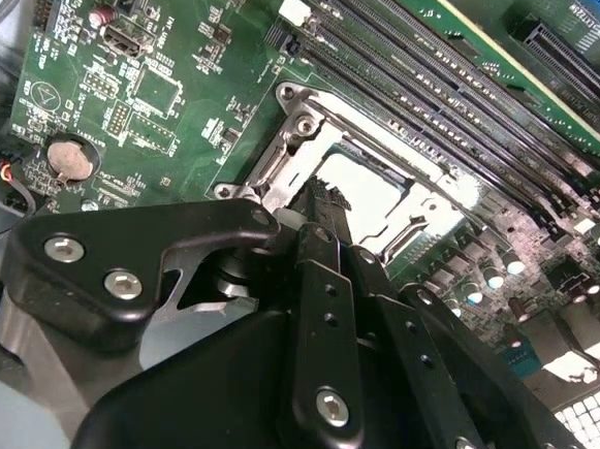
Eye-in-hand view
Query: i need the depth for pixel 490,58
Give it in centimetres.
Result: Approximately 13.4 centimetres.
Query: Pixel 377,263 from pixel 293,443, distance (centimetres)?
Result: Close to 7.3 centimetres.
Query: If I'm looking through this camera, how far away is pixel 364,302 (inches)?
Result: Looks like 4.1 inches.
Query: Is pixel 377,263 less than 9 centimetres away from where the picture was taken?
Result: no
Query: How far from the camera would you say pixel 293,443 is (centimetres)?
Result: Roughly 5.9 centimetres.
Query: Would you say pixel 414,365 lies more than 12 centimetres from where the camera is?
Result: no
